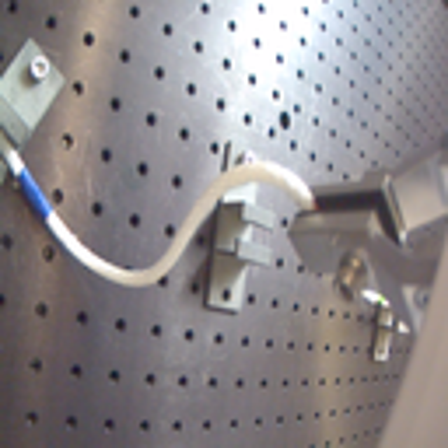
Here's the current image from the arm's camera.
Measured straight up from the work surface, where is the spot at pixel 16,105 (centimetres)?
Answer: approximately 2.0cm
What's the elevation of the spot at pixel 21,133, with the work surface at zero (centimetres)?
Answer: approximately 1.8cm
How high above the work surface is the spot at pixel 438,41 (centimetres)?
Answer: approximately 0.0cm
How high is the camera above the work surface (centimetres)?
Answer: approximately 21.1cm
